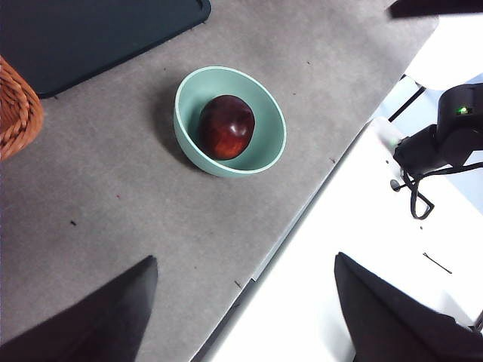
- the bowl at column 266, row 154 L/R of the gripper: right
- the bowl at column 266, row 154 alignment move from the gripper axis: right: 0.02 m and down: 0.03 m
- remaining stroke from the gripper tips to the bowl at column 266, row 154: 0.25 m
